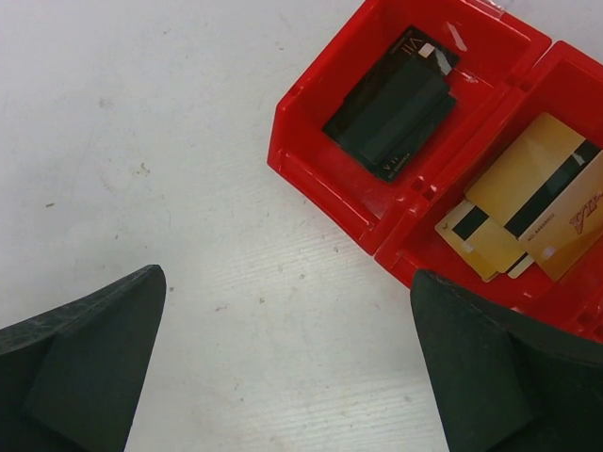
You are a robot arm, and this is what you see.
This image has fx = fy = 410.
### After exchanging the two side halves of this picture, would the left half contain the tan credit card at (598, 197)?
Yes

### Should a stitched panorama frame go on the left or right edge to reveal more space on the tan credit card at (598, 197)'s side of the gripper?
Right

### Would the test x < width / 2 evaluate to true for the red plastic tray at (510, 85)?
No

